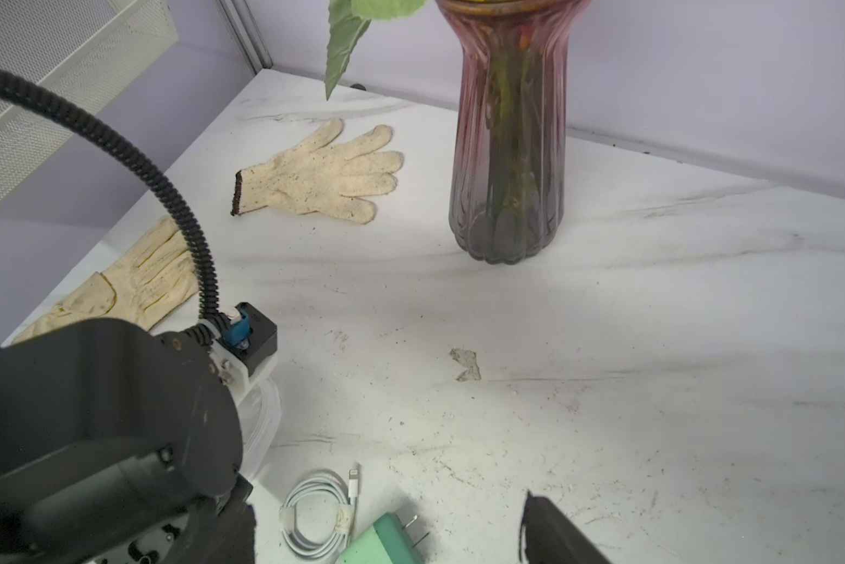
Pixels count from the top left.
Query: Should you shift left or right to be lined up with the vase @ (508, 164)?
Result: Right
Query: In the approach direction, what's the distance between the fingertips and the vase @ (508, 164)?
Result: 23 cm
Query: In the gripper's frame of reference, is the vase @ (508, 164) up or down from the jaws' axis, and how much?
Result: Up by 6 cm
